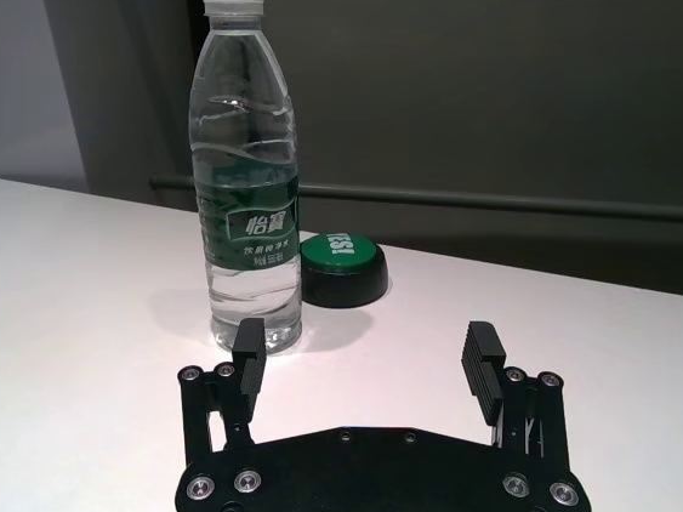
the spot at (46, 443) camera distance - 243 mm
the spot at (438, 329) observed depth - 349 mm
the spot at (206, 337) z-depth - 332 mm
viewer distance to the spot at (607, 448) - 251 mm
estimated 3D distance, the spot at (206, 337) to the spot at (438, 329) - 166 mm
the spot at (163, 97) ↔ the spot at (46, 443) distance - 667 mm
